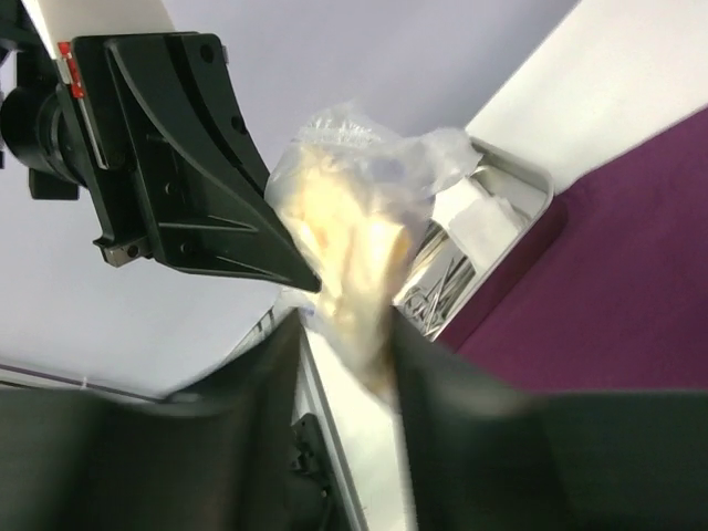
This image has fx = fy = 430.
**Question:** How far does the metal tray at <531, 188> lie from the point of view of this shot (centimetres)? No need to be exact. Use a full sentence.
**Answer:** The camera is separated from the metal tray at <531, 188> by 42 cm.

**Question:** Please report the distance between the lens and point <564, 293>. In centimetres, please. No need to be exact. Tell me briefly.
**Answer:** The camera is separated from point <564, 293> by 35 cm.

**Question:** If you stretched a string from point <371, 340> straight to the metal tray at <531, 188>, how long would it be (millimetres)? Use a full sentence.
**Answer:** In the real scene, point <371, 340> and the metal tray at <531, 188> are separated by 336 mm, point to point.

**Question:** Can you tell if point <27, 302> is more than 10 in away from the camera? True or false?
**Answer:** true

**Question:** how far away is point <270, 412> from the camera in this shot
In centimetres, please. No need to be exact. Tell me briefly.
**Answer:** In camera coordinates, point <270, 412> has a depth of 9 cm.

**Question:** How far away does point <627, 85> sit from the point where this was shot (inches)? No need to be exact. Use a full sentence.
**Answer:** In this image, the depth of point <627, 85> is roughly 15 in.

